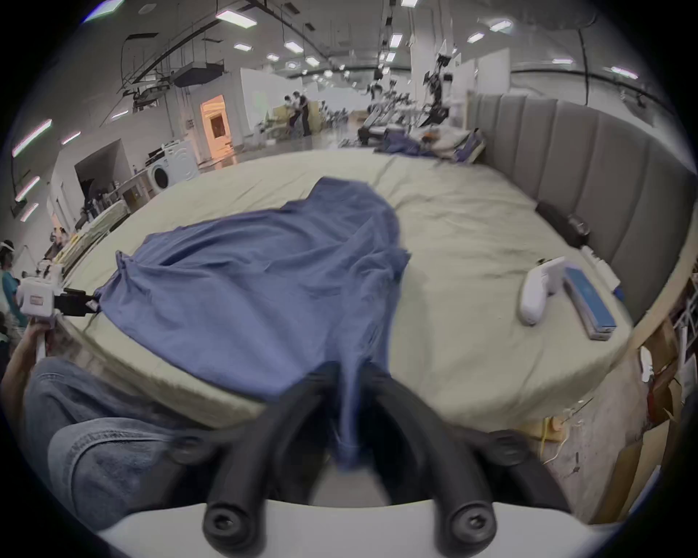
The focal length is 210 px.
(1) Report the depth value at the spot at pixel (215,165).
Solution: Roughly 168.8 inches
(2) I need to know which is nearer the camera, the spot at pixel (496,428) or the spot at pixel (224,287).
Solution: The spot at pixel (496,428)
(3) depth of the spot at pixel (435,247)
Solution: Roughly 11.3 inches
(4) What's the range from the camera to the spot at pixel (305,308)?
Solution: Roughly 7.9 inches
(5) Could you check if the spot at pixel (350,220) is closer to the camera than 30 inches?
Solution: Yes
